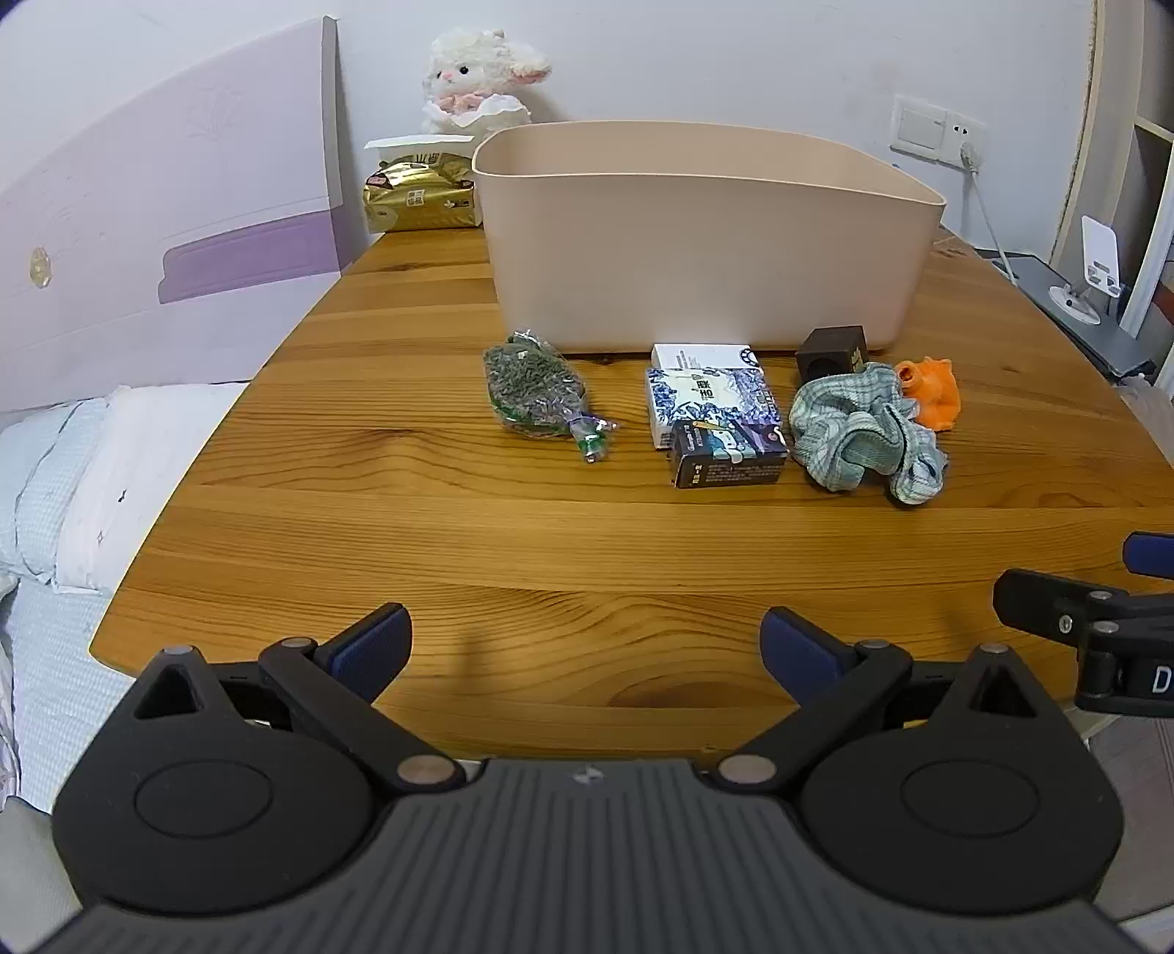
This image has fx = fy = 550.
The width across the small black box at pixel (711, 455) works out to 1.1 inches.
